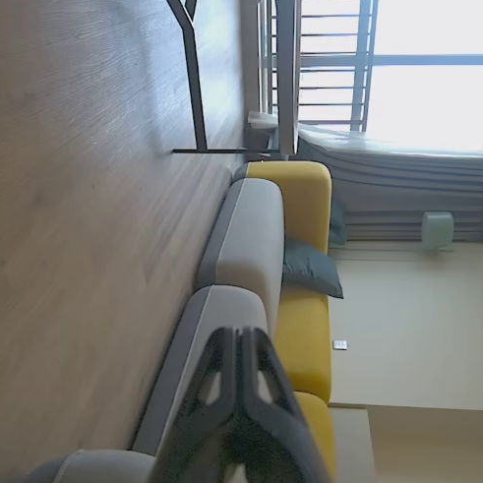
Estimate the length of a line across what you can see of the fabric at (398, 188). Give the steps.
True span ~ 70.8 cm
Endpoints: (394, 240), (402, 153)
Span in the image = sqrt((402 - 394)**2 + (240 - 153)**2) = 87 px
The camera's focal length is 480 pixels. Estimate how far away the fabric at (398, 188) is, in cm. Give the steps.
Distance = focal length * true span / span in the image = 480 * 70.8 / 87 = 390.6 cm
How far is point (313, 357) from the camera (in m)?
2.393
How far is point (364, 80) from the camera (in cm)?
354.9
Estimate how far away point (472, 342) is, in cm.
293.9
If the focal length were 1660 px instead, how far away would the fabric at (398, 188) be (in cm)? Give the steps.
Distance = focal length * true span / span in the image = 1660 * 70.8 / 87 = 1350.9 cm
